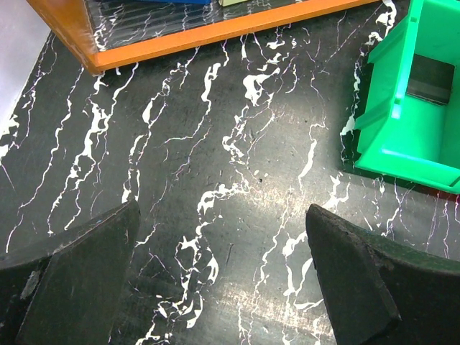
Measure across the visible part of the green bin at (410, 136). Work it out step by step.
Actual size ≈ 16.6 cm
Opposite edges: (407, 16), (407, 179)
Size in pixels = 179 - 16 = 163 px
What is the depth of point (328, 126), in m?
0.339
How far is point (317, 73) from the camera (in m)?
0.349
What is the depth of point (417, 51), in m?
0.345
